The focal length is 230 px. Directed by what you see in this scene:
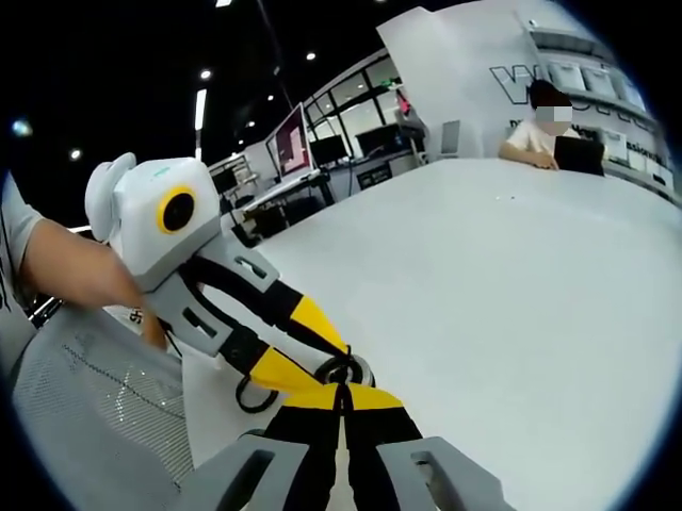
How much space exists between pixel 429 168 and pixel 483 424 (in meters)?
0.907

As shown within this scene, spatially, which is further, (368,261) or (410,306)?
(368,261)

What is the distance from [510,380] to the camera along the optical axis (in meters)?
0.103

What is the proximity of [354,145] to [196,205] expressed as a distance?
12.997 feet

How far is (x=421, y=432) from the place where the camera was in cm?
10.2

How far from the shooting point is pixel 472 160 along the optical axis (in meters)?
0.793

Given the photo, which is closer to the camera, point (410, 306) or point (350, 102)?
point (410, 306)

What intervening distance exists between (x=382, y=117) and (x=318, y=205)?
1990 mm

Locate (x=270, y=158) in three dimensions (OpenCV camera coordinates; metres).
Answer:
(-1.559, -2.445, 4.225)

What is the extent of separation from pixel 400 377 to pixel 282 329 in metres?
0.087

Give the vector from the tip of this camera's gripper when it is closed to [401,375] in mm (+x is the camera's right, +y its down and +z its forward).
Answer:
(37, 11, 17)

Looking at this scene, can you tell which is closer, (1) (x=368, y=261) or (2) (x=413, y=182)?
(1) (x=368, y=261)

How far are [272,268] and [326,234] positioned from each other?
1.012ft

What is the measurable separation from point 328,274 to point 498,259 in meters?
0.215

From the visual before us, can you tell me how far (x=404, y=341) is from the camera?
169 millimetres

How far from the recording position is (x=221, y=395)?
0.551 ft

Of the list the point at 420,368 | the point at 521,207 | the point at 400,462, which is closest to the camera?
the point at 400,462

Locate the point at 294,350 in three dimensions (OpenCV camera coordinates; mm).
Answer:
(-45, 73, 197)

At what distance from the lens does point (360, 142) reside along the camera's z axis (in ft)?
9.299

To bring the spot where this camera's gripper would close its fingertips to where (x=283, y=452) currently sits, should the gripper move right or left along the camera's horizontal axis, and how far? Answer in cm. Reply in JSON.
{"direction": "left", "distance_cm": 2.0}

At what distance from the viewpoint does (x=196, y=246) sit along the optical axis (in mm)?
130

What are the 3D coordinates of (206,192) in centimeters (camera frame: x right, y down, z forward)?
(-8.1, -4.7, 11.0)

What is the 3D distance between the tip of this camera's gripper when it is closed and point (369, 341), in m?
0.058

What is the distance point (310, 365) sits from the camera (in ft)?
0.578

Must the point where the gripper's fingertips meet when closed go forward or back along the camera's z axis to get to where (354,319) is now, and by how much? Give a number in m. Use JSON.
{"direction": "forward", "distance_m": 0.085}

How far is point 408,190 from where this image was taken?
0.573m

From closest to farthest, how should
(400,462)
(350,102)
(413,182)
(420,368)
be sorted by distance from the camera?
1. (400,462)
2. (420,368)
3. (413,182)
4. (350,102)
